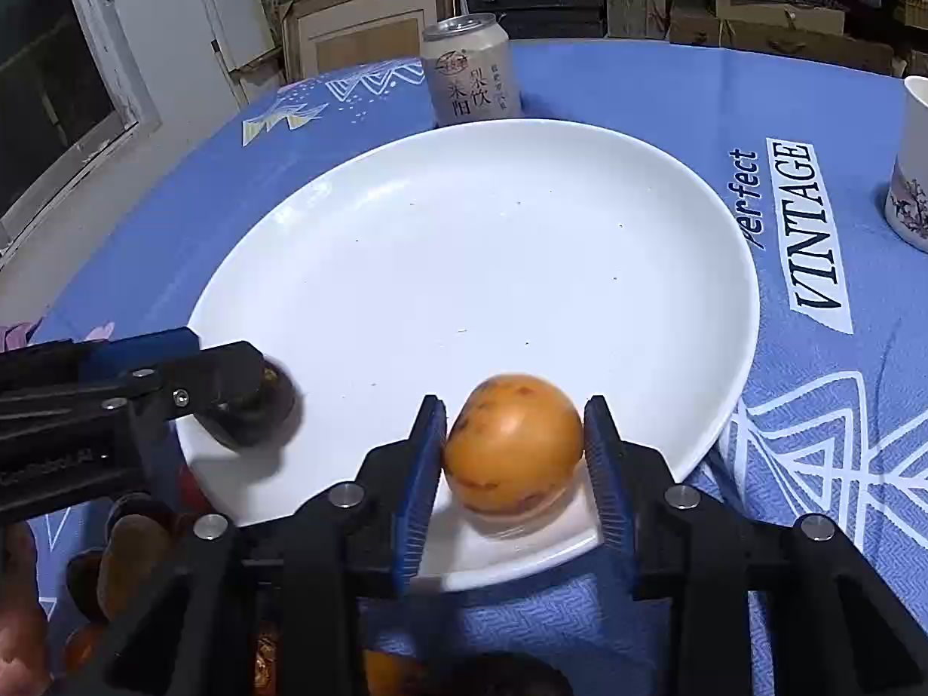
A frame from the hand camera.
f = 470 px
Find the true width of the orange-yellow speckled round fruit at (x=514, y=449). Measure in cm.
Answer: about 3.2 cm
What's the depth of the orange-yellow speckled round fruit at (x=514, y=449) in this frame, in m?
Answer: about 0.102 m
